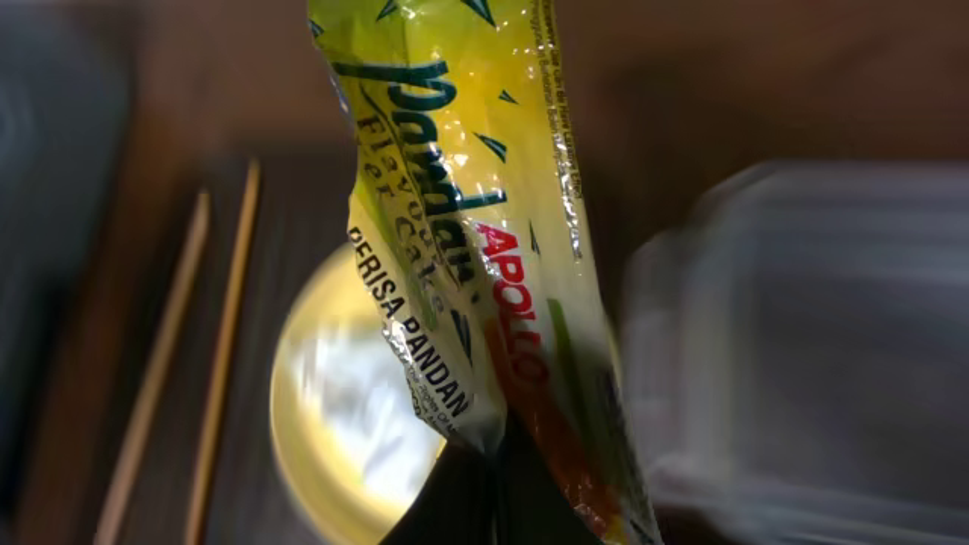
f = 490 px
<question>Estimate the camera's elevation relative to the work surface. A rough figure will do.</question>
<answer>28 cm</answer>
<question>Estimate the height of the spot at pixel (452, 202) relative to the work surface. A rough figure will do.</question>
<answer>21 cm</answer>
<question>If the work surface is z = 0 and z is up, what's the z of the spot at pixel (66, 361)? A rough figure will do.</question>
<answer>0 cm</answer>
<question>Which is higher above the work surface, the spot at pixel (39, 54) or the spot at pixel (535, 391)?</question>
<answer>The spot at pixel (535, 391)</answer>
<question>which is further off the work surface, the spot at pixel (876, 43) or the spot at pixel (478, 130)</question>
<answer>The spot at pixel (478, 130)</answer>
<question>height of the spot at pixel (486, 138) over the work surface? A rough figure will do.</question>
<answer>21 cm</answer>
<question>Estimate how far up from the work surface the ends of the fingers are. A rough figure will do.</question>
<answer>18 cm</answer>
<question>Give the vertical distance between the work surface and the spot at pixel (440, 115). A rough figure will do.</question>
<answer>22 cm</answer>
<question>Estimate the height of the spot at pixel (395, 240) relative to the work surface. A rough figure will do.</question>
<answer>21 cm</answer>
